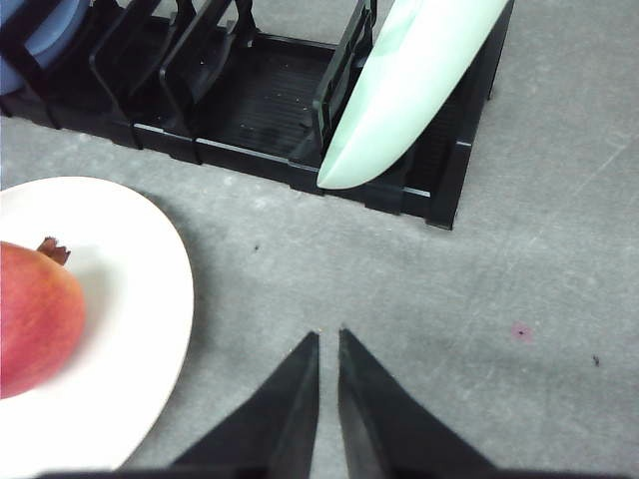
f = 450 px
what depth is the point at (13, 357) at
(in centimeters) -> 20.9
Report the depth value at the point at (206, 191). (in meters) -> 0.305
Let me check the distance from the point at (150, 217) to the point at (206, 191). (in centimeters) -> 4.5
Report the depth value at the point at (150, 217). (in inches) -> 10.7
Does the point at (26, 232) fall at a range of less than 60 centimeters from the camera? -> yes
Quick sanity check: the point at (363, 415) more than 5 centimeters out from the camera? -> yes
